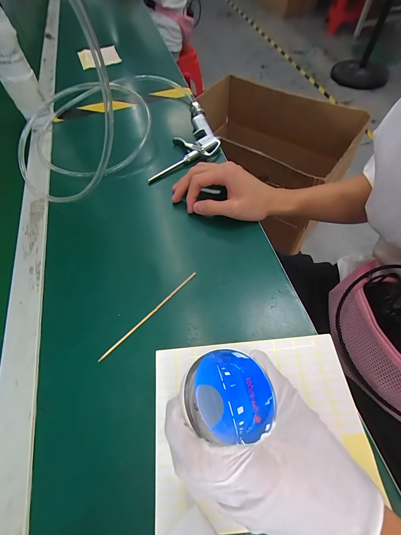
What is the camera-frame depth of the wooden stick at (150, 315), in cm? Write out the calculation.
Opposite edges: (98, 362), (195, 273)
Actual size across the line of sight ≈ 15.7 cm
Size in pixels = √((195 - 98)² + (362 - 273)²) = 132 px
Focal length ≈ 250 px
Distance from the camera = focal length × actual size / size in pixels = 250 × 15.7 / 132 = 29.7 cm
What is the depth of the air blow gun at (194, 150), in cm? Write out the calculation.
Opposite edges: (196, 100), (149, 185)
Actual size across the line of sight ≈ 17.2 cm
Size in pixels = √((196 - 149)² + (185 - 100)²) = 97 px
Distance from the camera = focal length × actual size / size in pixels = 250 × 17.2 / 97 = 44.3 cm
